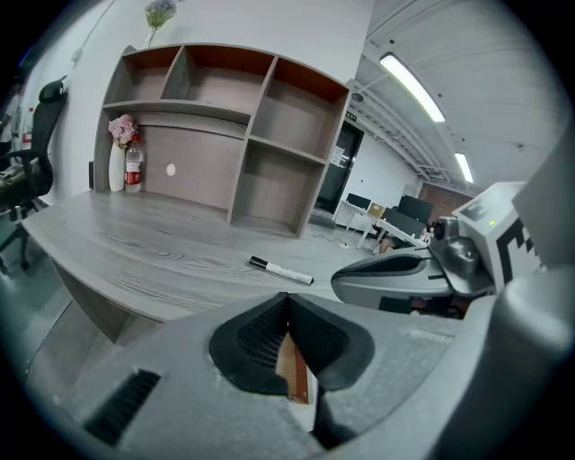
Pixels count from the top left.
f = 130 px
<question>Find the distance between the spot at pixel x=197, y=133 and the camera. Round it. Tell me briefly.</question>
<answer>Looks like 0.38 meters.</answer>
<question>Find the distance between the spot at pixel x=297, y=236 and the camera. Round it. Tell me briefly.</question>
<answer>Looks like 0.49 meters.</answer>
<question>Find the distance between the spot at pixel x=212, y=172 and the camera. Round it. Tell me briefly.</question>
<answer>Looks like 0.45 meters.</answer>
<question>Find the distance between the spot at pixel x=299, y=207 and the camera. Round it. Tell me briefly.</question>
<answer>Looks like 0.54 meters.</answer>
